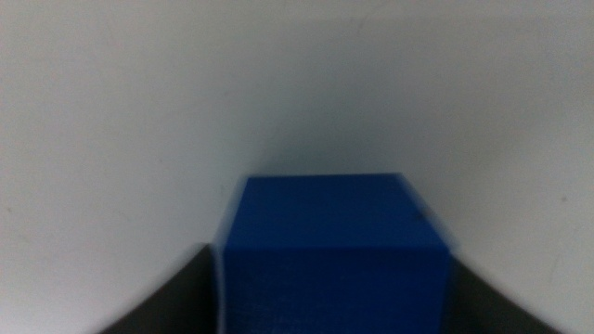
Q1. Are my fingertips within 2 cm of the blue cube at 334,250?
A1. no

